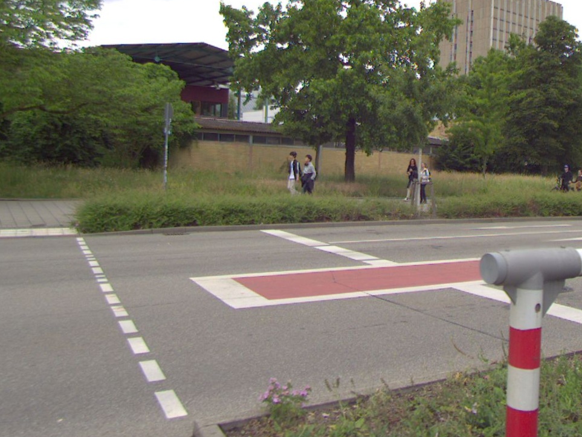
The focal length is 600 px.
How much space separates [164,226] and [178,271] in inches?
228

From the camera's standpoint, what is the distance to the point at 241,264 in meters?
9.78

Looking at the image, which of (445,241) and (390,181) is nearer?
(445,241)

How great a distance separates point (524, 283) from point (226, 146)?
29.4 m

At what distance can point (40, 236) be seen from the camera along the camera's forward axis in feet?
43.2

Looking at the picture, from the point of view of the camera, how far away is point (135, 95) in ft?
71.9

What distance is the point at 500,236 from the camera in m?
13.6

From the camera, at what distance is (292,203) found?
1631 cm

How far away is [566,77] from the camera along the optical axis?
36.2 m

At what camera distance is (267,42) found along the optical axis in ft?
89.4

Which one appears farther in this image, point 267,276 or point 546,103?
point 546,103

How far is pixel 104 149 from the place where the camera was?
27054 mm

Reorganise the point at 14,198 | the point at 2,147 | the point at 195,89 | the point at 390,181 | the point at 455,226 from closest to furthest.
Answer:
the point at 455,226, the point at 14,198, the point at 390,181, the point at 2,147, the point at 195,89

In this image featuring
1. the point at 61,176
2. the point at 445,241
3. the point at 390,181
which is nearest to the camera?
the point at 445,241

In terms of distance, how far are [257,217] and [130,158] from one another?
45.0ft

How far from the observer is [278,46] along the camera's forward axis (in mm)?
27644

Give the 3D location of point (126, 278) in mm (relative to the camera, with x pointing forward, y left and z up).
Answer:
(8526, 2191, -764)

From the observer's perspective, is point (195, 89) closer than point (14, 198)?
No

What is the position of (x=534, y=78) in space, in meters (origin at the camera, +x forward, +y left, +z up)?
(39.20, -16.98, 9.32)

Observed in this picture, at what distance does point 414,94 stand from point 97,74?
1384 centimetres

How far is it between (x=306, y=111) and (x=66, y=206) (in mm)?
10923

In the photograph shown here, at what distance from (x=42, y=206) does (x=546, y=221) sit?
14.6 metres

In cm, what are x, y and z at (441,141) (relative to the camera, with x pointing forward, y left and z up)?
(4560, -1187, 577)
